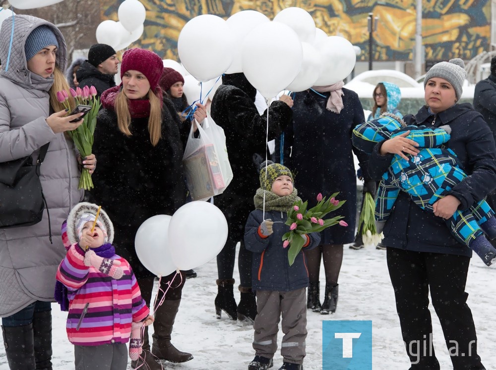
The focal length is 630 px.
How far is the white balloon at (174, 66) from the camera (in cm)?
708.2
